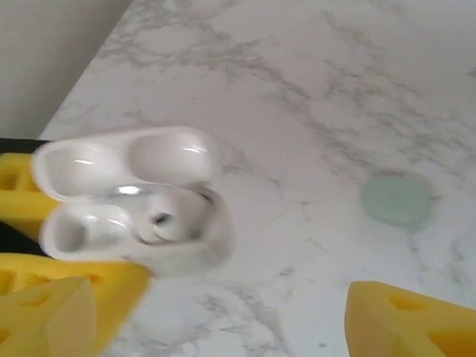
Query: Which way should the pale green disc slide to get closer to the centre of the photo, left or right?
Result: Left.
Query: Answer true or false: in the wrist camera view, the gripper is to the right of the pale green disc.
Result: False.
